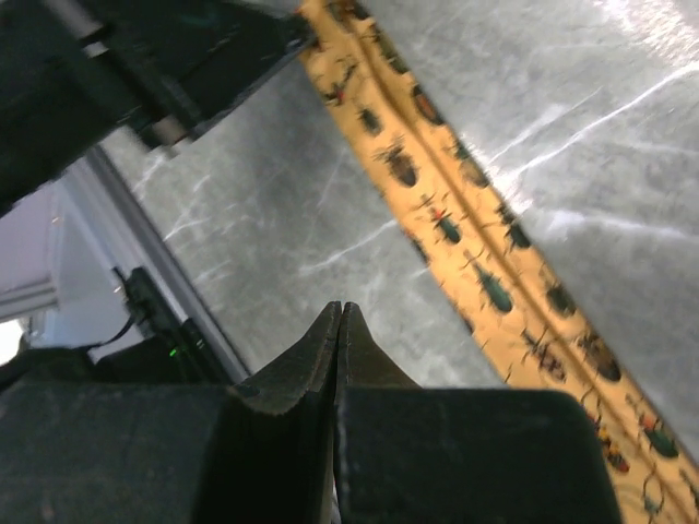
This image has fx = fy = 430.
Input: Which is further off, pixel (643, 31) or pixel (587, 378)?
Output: Pixel (587, 378)
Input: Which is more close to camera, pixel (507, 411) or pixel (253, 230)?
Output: Pixel (507, 411)
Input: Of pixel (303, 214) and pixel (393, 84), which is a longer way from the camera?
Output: Pixel (303, 214)
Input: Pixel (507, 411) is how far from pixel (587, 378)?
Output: Approx. 0.174 meters
